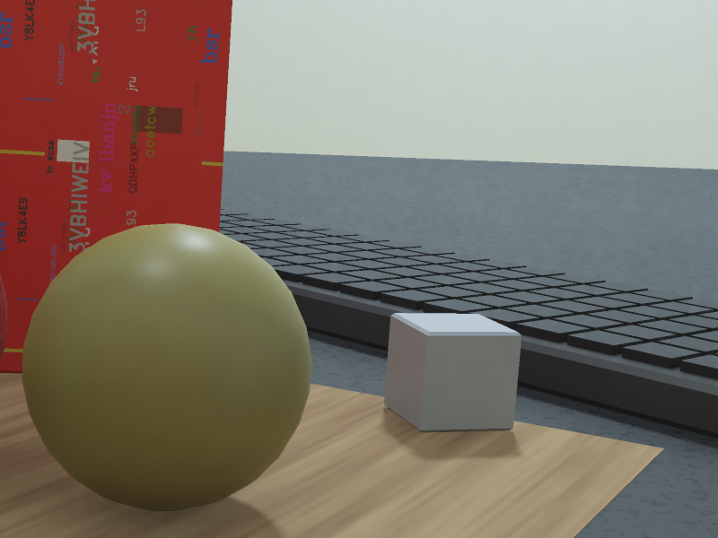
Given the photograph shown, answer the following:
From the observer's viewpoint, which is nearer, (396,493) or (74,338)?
(74,338)

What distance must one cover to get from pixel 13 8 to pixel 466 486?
0.174m

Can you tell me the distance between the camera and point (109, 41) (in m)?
0.358

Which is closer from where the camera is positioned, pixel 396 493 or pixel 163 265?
pixel 163 265

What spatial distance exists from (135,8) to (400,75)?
300.8 centimetres

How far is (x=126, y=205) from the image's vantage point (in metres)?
0.365

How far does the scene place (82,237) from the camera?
36.5 centimetres

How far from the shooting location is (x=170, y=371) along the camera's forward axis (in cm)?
23.7

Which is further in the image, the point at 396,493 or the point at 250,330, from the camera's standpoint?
the point at 396,493

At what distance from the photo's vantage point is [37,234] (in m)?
0.362

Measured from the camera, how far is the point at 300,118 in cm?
342.0

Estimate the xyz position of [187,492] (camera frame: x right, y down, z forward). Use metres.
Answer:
(-0.032, 0.042, 0.249)

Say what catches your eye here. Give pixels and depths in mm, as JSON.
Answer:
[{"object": "block", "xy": [452, 372], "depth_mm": 336}]

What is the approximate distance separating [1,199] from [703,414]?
19.7 centimetres

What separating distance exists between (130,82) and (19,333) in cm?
7.5

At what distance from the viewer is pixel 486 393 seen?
1.117 feet

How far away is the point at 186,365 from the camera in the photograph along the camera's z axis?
237 mm

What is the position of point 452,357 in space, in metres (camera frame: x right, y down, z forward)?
(0.024, 0.022, 0.336)
